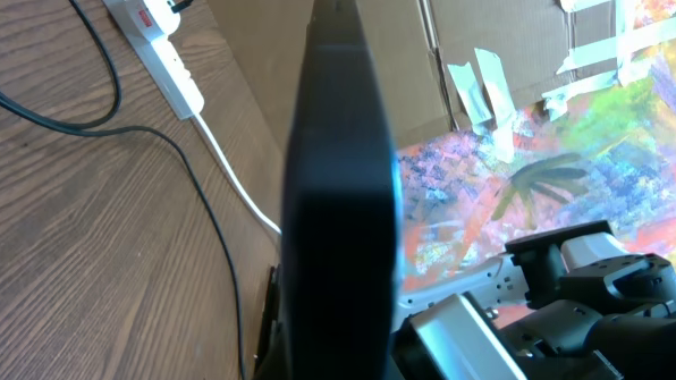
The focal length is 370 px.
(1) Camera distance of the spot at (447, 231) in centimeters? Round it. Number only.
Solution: 113
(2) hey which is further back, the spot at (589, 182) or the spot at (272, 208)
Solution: spot at (589, 182)
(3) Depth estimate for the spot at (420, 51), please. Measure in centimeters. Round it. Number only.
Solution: 86
